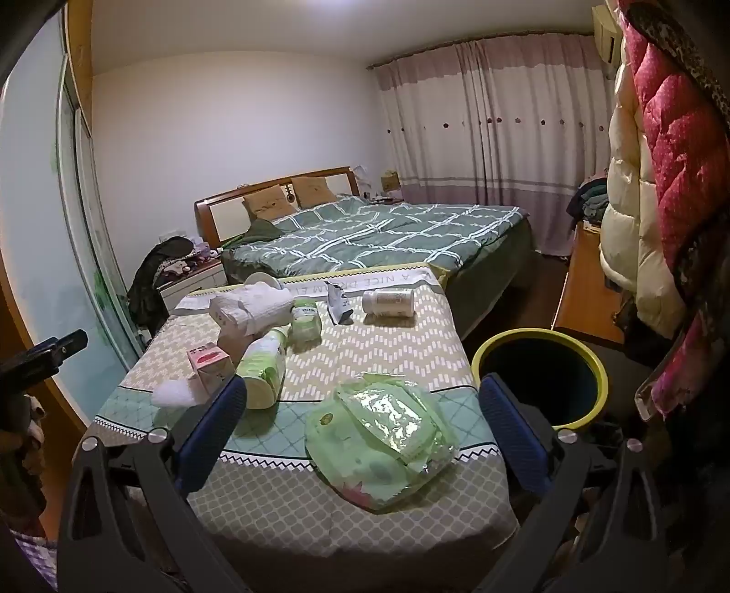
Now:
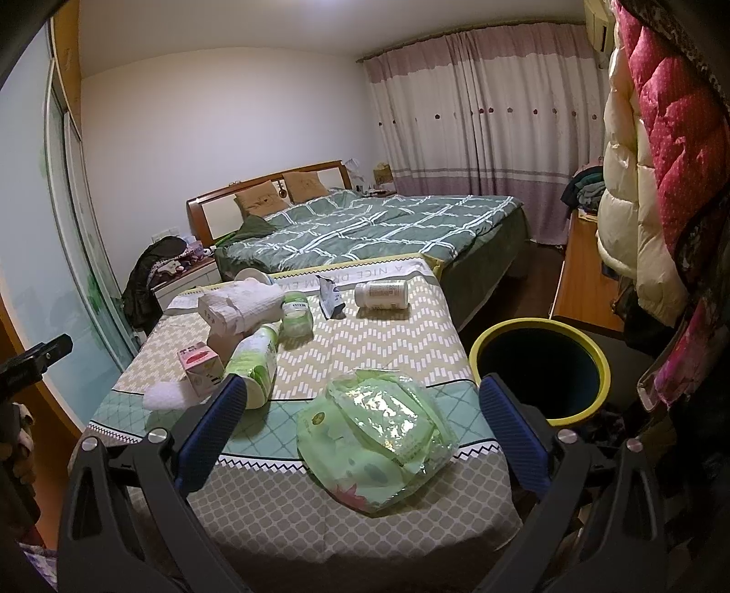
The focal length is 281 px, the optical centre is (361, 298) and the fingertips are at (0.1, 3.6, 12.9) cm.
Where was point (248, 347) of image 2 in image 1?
[259, 349]
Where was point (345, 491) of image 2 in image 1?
[351, 489]
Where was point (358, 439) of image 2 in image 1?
[365, 439]
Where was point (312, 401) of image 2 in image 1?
[320, 403]
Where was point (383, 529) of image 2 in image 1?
[387, 525]
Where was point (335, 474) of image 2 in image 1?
[341, 472]
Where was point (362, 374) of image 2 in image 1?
[369, 378]
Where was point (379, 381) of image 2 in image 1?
[385, 385]
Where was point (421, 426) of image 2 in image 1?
[425, 428]
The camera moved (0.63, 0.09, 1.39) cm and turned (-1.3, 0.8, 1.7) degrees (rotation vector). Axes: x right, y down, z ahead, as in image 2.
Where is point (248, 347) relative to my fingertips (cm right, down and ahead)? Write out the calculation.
Match in image 1: (259, 349)
Lens distortion: small
Corrected for the turn = (259, 349) rotated by (1.3, -0.8, -1.7) degrees = (256, 346)
Shift in x = 256 - 248 = 8 px, too small to triangulate
Depth by eye ~ 32.8 cm
Right of the camera ~ -14.1 cm
Down from the camera ~ 6.2 cm
Offset = (right, down, depth) - fingertips = (-14.1, 6.2, 32.8) - (0.1, 3.6, 12.9) = (-14.2, 2.6, 19.9) cm
Would the fingertips close on that exact spot? no
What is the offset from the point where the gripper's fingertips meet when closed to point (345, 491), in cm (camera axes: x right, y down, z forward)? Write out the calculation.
Match in image 1: (351, 489)
Lens distortion: too large to triangulate
Depth by eye ~ 19.1 cm
Right of the camera ~ -1.4 cm
Down from the camera ~ 16.0 cm
Offset = (right, down, depth) - fingertips = (-1.4, 16.0, 19.1) - (0.1, 3.6, 12.9) = (-1.5, 12.4, 6.2) cm
Would the fingertips close on that exact spot? no
